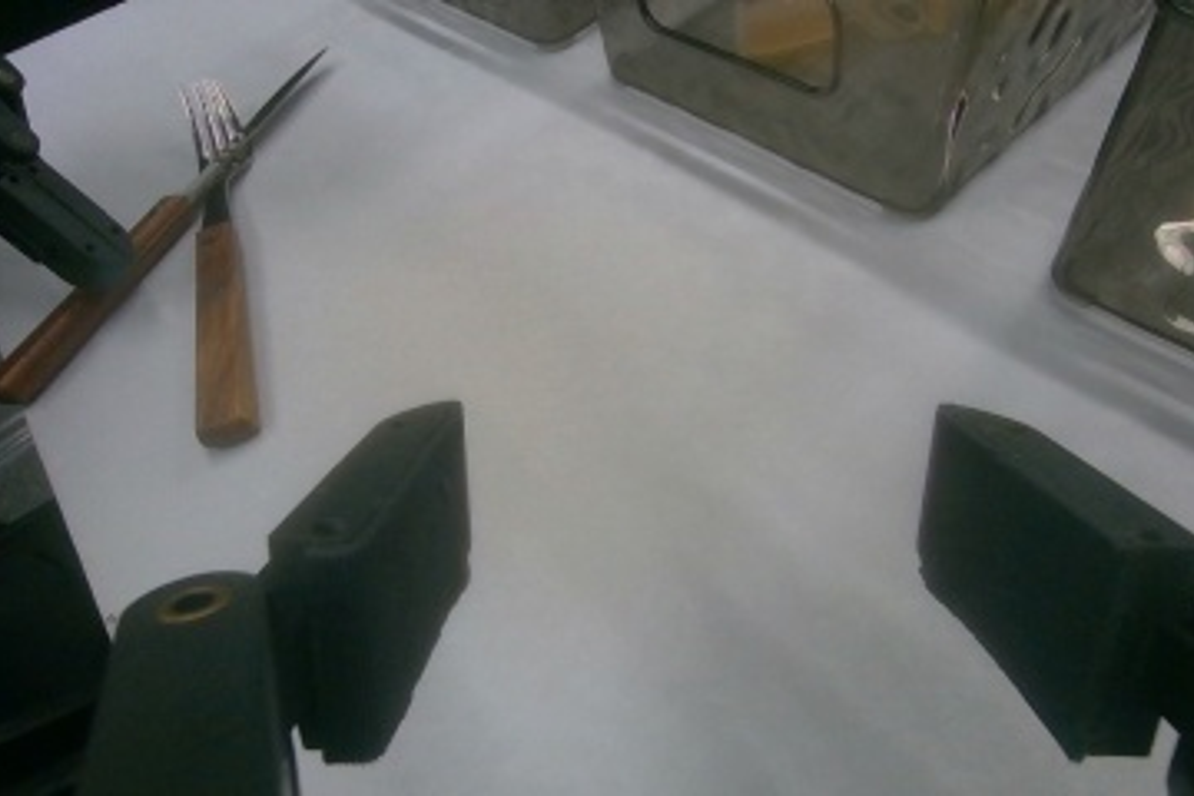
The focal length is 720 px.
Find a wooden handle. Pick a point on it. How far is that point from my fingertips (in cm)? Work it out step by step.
Where the fingertips would meet: at (686, 440), depth ≈ 11.2 cm
Wooden handle: at (21, 376), depth ≈ 24.0 cm
Forward = object depth - fingertip depth = 24.0 - 11.2 = 12.8 cm
Right of the fingertips ≈ -21.2 cm
Down from the fingertips ≈ -1.4 cm
Distance = √(forward² + right² + down²) = √(12.8² + (-21.2)² + (-1.4)²) = 24.8 cm
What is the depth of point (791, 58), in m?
0.21
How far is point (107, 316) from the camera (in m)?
0.26
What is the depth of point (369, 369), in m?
0.22
